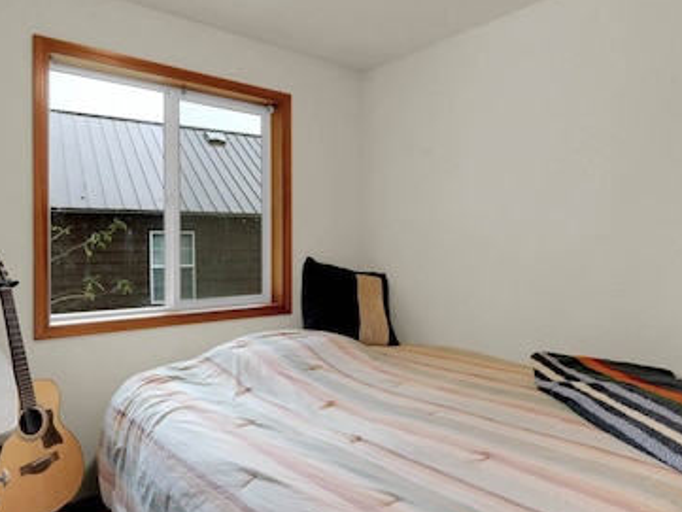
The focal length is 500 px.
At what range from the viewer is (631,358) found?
6.96 feet

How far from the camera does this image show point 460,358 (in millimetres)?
2529

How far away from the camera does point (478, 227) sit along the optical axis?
8.93 ft

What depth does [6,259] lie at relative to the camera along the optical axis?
2.12 metres

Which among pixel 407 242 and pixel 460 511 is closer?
pixel 460 511

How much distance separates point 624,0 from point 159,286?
2.57 metres

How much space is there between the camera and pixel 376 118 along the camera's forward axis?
3.30 meters

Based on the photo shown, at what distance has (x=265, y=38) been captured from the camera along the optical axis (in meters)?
2.86

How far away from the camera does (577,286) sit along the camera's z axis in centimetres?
231

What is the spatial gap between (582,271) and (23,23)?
2.67 m

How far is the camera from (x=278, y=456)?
142cm

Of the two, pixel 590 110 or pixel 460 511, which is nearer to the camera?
pixel 460 511

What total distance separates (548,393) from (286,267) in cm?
164

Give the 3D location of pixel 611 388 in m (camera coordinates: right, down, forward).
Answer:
(0.93, 0.45, 1.69)

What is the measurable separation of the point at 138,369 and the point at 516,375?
179 centimetres

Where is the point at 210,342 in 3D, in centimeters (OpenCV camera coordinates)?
(-70, 47, 273)

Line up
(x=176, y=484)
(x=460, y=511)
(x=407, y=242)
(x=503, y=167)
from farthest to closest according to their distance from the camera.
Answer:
(x=407, y=242) → (x=503, y=167) → (x=176, y=484) → (x=460, y=511)

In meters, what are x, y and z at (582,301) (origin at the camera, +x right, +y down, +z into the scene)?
(1.12, 0.21, 2.29)

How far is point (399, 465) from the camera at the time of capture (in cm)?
134

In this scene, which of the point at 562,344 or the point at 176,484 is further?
the point at 562,344

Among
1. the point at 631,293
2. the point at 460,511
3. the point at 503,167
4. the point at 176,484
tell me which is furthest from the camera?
the point at 503,167

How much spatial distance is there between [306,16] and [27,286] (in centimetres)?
183

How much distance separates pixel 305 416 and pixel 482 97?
1.91 m
